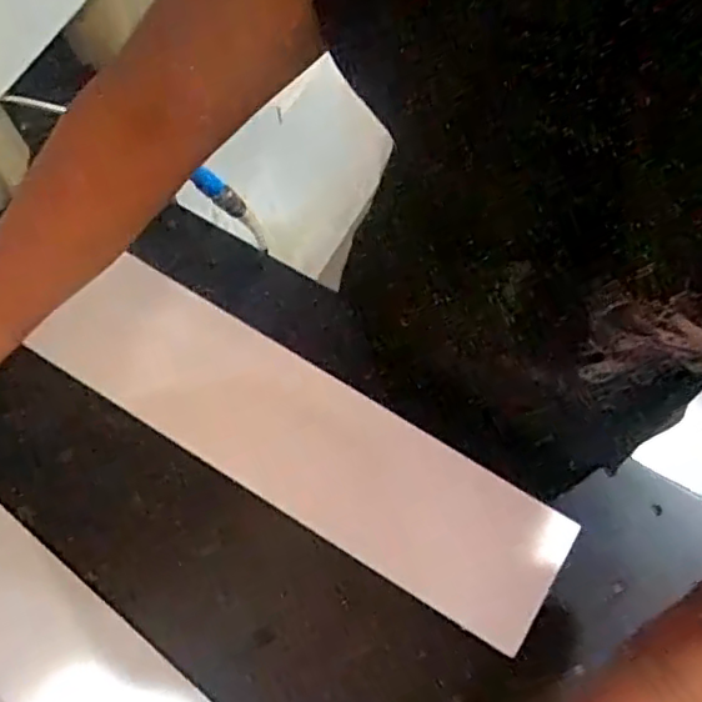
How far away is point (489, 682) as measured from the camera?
613mm

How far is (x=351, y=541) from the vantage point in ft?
1.985

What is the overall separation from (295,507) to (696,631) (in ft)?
1.008

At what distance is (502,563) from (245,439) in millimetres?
234

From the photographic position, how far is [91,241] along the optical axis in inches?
20.01

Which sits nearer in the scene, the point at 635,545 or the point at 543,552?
the point at 543,552

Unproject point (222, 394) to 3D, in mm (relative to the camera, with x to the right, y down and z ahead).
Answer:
(-109, 37, 624)

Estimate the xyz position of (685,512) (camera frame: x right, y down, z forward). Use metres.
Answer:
(0.297, 0.144, 0.651)

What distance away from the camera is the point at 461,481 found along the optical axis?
1.995 feet

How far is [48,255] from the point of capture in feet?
1.660

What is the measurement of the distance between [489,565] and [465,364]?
171 millimetres

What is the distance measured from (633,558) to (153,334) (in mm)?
465

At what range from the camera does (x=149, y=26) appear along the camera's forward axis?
426mm

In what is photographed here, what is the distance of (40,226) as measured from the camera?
1.609 feet

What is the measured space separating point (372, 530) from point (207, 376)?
191 millimetres

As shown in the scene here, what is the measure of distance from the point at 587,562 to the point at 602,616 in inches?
1.86

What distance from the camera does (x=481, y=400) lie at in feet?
1.807

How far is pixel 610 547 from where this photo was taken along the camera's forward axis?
25.81 inches

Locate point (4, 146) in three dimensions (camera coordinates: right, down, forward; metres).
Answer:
(-0.309, -0.182, 0.653)
